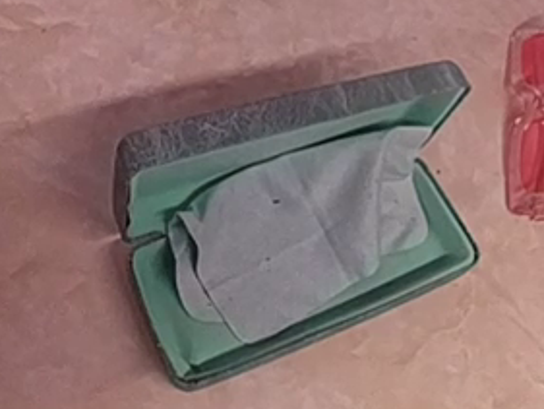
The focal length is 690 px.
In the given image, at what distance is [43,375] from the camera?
280 mm

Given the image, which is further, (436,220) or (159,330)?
(436,220)

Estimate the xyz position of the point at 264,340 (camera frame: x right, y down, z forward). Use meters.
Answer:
(-0.004, 0.061, 0.305)

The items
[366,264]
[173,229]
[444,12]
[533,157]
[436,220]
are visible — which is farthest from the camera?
[444,12]

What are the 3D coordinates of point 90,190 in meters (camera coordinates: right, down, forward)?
(-0.087, -0.005, 0.321)

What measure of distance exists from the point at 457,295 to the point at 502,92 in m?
0.145

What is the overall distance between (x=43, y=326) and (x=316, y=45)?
0.218 meters

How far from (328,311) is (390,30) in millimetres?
188

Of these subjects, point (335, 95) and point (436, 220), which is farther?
point (436, 220)

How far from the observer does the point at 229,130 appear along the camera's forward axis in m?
0.252

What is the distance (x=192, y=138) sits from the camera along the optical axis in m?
0.247

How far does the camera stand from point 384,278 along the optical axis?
0.329m

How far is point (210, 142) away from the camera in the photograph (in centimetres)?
24.8

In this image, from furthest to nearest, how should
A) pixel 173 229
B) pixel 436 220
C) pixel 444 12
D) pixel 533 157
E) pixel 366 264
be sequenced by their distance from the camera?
pixel 444 12
pixel 533 157
pixel 436 220
pixel 366 264
pixel 173 229

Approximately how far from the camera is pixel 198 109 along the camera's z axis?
0.354 metres

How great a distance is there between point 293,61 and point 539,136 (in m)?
0.149

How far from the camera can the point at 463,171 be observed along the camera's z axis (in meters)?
0.374

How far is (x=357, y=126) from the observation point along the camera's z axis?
11.39 inches

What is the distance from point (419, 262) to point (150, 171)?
0.156m

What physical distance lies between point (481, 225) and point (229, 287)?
0.145m

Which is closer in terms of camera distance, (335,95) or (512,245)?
(335,95)

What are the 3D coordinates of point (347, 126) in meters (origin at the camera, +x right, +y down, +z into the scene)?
(0.032, -0.032, 0.285)

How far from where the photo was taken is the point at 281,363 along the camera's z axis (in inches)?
12.03
